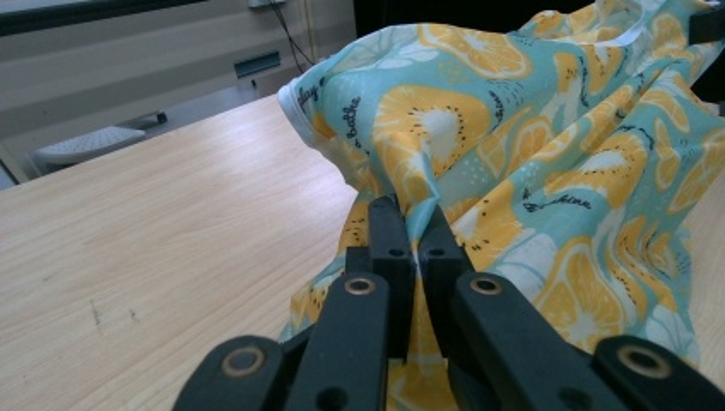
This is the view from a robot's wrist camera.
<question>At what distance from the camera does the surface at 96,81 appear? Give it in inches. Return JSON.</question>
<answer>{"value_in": 46.7}</answer>
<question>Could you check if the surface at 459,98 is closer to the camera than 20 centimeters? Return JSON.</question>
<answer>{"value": true}</answer>
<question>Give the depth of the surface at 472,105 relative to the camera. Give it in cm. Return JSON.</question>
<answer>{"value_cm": 14.1}</answer>
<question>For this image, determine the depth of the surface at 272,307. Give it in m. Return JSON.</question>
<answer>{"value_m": 0.260}</answer>
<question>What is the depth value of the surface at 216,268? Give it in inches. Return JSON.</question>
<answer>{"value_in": 11.7}</answer>
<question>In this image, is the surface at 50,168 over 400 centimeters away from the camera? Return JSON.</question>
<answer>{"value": false}</answer>
